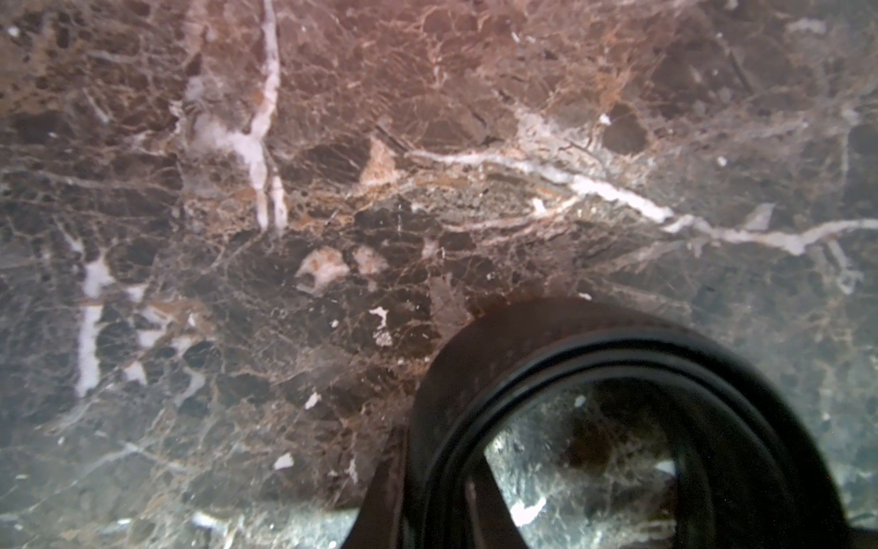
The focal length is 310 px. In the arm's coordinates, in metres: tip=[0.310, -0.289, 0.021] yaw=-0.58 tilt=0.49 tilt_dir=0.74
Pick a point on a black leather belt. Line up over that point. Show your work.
Black leather belt: at (757, 496)
Going straight down, the gripper lands at: (431, 435)
Error right in the picture ≈ 0.088 m
Error up in the picture ≈ -0.010 m
Picture right, in the arm's axes = (cos(yaw), sin(yaw)) = (cos(-0.58), sin(-0.58)) = (0.836, -0.548)
Picture up, in the arm's axes = (-sin(yaw), cos(yaw)) = (0.548, 0.836)
Move = error right × picture right + error up × picture up = 0.088 × (0.836, -0.548) + (-0.010) × (0.548, 0.836) = (0.068, -0.057) m
New position = tip + move = (0.310, -0.289) + (0.068, -0.057) = (0.378, -0.346) m
Length of the move = √(0.068² + (-0.057)²) = 0.089 m
Lined up to begin with (within 0.02 m)? 0.089 ≥ 0.02, so no
